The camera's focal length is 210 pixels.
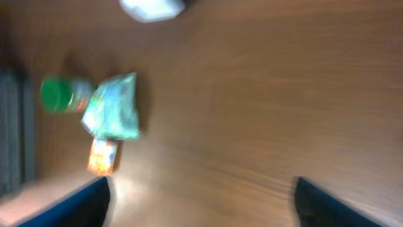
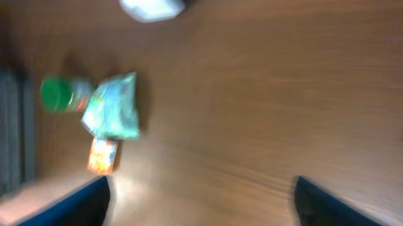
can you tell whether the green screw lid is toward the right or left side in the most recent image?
Left.
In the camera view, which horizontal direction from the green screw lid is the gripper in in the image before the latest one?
Right.
